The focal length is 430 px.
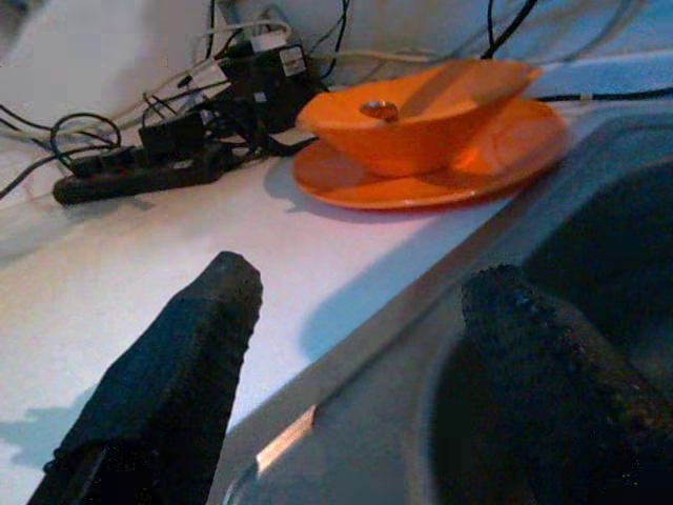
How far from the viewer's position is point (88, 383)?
8.22 inches

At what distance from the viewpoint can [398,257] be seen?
0.778 ft

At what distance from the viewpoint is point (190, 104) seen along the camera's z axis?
0.680 metres

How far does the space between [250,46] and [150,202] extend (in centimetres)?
29.1

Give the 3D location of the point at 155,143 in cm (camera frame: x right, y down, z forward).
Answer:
(-20.5, -12.0, 47.4)

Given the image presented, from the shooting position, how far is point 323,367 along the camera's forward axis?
0.556 ft

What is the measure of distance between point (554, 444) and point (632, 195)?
10.21 inches

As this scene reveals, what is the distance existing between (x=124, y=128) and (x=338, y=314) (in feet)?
1.984

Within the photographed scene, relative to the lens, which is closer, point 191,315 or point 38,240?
point 191,315

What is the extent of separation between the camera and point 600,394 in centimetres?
6.0

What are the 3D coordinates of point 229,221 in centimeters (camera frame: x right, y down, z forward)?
(-8.7, -2.2, 34.8)

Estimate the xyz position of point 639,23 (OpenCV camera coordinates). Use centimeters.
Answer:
(26.0, -19.1, 35.0)

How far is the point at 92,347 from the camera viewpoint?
237mm

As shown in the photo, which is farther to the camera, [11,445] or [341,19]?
[341,19]

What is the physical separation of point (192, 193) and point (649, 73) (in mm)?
445

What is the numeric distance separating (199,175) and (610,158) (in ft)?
1.270

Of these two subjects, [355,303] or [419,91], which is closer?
[355,303]

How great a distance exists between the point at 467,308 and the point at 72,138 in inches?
27.43

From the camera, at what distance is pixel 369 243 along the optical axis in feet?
0.849

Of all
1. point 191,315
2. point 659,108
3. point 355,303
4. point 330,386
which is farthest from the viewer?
point 659,108

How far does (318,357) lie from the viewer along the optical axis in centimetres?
18.2

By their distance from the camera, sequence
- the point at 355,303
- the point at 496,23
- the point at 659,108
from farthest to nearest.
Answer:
the point at 496,23, the point at 659,108, the point at 355,303

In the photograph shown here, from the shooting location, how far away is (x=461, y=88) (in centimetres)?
37.0
